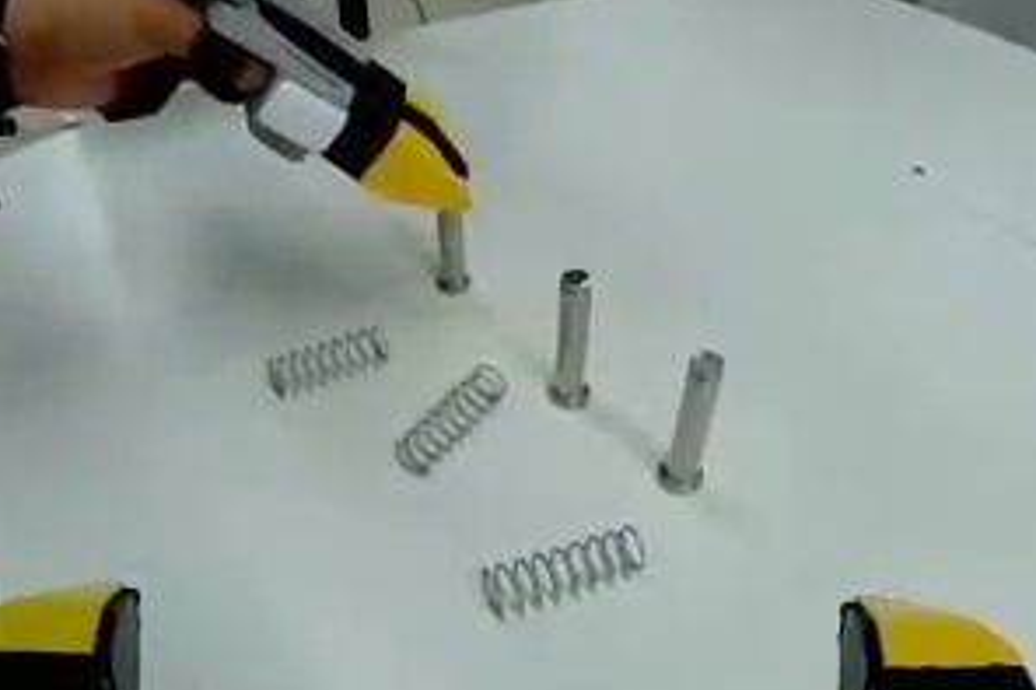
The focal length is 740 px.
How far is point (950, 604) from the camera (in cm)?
20.3
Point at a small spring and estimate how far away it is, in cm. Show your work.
Location: (316, 366)
Edges: (271, 381), (387, 342)
Size in pixels = sqrt((387 - 271)**2 + (381 - 342)**2) = 122 px
Physical size ~ 5.5 cm
Depth = focal length * physical size / size in pixels = 740 * 5.5 / 122 = 33.4 cm
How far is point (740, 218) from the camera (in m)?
0.413
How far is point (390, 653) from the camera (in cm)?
21.0
